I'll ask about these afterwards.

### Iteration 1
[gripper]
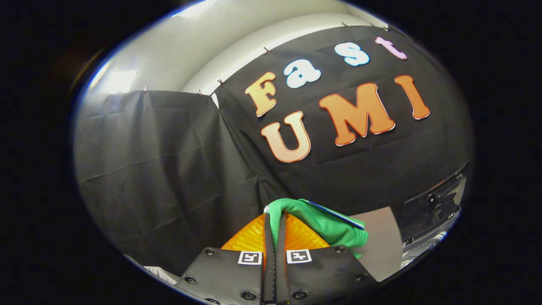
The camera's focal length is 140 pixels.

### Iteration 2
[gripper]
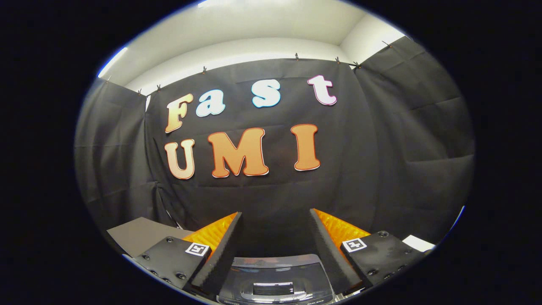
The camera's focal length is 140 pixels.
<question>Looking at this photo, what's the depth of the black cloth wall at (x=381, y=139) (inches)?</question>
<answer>Close to 30.7 inches.</answer>
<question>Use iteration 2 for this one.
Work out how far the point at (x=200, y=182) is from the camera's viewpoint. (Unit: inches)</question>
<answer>The depth is 34.3 inches.</answer>
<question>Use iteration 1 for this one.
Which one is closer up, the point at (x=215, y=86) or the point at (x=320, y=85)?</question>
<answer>The closer one is the point at (x=320, y=85).</answer>
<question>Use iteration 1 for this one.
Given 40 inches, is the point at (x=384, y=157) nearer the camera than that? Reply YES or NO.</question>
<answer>YES.</answer>
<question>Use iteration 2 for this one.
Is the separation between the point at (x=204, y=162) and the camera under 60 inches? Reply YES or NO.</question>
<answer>YES.</answer>
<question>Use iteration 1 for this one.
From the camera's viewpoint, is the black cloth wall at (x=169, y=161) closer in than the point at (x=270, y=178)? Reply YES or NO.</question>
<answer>YES.</answer>
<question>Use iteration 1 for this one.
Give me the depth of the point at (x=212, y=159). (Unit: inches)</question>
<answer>The camera is 37.0 inches from the point at (x=212, y=159).</answer>
